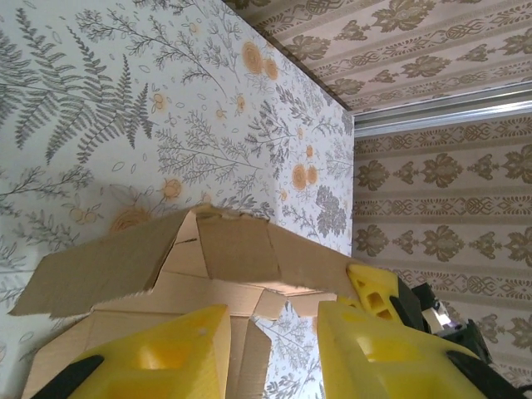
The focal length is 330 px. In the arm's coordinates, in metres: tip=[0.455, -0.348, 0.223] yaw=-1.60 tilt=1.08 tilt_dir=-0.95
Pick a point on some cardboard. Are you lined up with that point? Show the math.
Cardboard: pixel (120, 290)
Spot straight below the gripper: (102, 290)
Offset right in the image: about -0.003 m
Offset up in the image: about 0.002 m
Image right, in the arm's axes = (cos(yaw), sin(yaw)) = (cos(-1.60), sin(-1.60)) = (-0.029, -1.000)
Image up, in the arm's axes = (-sin(yaw), cos(yaw)) = (1.000, -0.029)
Move = offset right * image right + offset up * image up = -0.003 * (-0.029, -1.000) + 0.002 * (1.000, -0.029) = (0.002, 0.003) m
Goal = tip + move = (0.455, -0.348) + (0.002, 0.003) = (0.457, -0.345) m
Length of the move = sqrt(0.002^2 + 0.003^2) = 0.004 m
Lined up (within 0.02 m)? 0.004 < 0.02, so yes
